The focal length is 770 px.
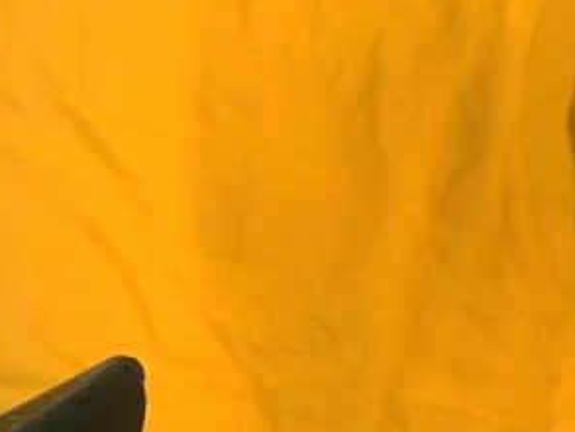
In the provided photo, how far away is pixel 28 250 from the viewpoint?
36.7 cm

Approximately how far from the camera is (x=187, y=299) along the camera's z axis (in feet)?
1.100

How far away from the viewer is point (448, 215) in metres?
0.291

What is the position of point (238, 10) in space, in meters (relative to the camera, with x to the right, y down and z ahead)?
(-0.019, -0.084, 0.328)

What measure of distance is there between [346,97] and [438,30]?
0.044 m

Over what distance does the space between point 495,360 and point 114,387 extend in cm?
18.4

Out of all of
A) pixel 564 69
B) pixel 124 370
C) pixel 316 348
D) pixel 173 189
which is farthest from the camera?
pixel 173 189

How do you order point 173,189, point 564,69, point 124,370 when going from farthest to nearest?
1. point 173,189
2. point 564,69
3. point 124,370

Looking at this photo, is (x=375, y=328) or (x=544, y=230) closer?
(x=544, y=230)

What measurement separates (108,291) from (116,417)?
0.723 ft

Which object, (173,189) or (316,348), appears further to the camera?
(173,189)

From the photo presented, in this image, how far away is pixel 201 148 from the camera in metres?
0.334

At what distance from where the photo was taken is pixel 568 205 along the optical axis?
263 mm

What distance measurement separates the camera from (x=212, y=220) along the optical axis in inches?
13.04

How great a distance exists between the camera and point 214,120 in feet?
1.088

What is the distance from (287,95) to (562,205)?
0.119 m

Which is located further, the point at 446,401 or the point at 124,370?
the point at 446,401

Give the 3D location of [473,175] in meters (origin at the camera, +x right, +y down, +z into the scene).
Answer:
(0.071, -0.015, 0.287)

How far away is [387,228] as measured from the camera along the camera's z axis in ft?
0.989

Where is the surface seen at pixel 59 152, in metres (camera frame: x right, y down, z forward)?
(-0.100, -0.028, 0.361)

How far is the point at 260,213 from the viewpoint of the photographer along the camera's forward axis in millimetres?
323

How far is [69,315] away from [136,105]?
99 mm

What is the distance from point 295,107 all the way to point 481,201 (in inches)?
3.37
